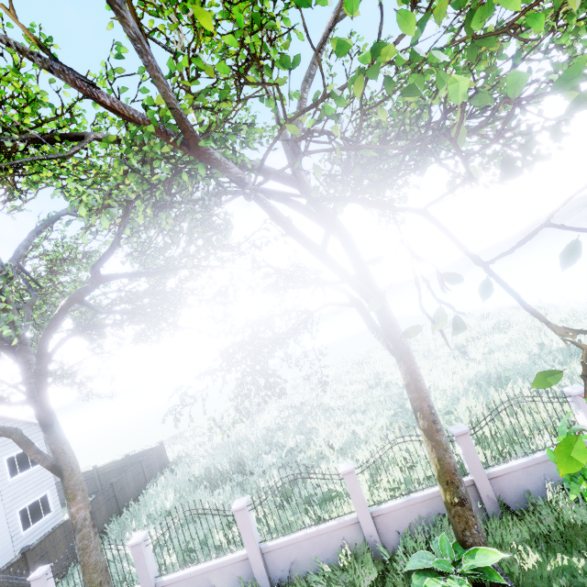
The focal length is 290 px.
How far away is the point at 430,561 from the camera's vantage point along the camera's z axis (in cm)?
668

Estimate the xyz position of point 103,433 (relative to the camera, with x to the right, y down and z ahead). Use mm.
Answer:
(-40568, 29815, 62562)

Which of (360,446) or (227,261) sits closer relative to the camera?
(227,261)

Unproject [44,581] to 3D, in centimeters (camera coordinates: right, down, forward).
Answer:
(-748, 866, 881)

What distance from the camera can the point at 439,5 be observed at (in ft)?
5.50

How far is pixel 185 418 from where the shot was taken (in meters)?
42.9

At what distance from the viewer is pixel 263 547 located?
27.5 feet

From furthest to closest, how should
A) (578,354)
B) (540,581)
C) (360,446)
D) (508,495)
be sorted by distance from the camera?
1. (578,354)
2. (360,446)
3. (508,495)
4. (540,581)

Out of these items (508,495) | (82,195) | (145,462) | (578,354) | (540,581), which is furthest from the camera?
(145,462)

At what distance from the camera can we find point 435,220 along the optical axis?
1848 millimetres

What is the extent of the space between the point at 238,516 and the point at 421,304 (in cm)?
948

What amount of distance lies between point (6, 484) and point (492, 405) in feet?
84.8

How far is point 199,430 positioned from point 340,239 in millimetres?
29401

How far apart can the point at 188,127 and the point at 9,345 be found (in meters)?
9.68

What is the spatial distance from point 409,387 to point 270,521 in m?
8.03

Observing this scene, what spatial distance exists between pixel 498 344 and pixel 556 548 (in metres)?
17.6

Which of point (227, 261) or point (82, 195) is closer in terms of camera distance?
point (82, 195)

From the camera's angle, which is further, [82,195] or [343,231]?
[343,231]

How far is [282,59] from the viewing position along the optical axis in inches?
103

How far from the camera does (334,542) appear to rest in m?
8.21

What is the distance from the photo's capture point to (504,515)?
7.22 m

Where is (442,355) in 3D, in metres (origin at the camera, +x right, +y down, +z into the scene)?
(11.66, 4.84, 22.97)

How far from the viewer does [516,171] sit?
1514 millimetres
